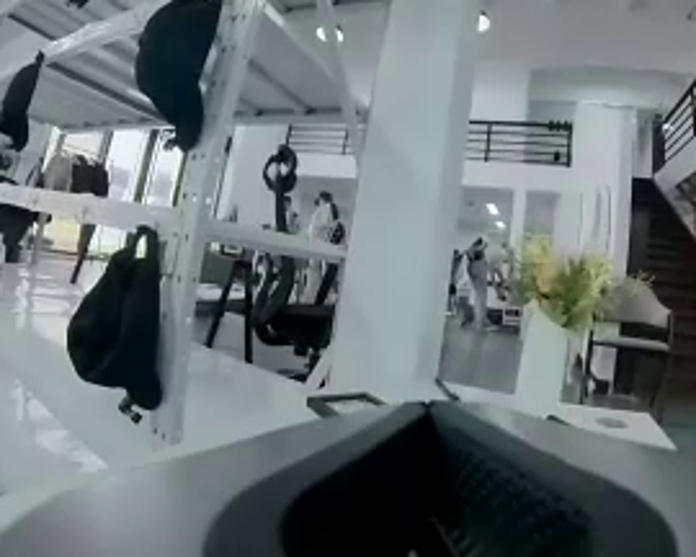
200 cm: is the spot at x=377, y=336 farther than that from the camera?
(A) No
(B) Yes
A
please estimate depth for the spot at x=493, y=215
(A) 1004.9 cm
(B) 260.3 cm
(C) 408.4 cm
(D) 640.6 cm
D
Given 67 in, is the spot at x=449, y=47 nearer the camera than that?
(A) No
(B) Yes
B
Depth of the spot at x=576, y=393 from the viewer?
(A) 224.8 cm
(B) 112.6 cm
A
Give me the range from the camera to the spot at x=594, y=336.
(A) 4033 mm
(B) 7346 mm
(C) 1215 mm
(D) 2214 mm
D
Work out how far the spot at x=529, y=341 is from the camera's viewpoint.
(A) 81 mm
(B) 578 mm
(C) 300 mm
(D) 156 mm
B
